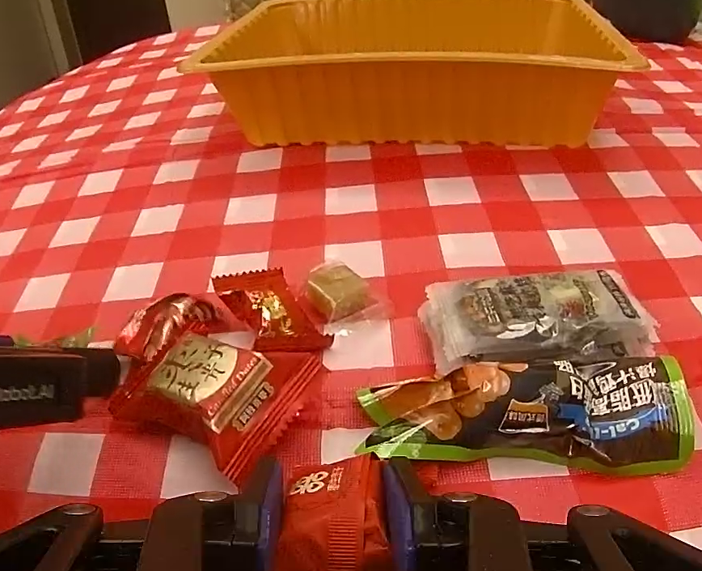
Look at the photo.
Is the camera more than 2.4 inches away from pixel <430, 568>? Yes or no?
Yes
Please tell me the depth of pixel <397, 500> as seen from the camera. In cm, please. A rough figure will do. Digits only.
11
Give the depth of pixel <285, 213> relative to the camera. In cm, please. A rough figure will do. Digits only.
32
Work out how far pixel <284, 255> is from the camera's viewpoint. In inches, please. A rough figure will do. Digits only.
12
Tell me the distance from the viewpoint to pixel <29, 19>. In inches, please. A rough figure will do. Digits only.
102
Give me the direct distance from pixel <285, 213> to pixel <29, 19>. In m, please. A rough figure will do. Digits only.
3.09
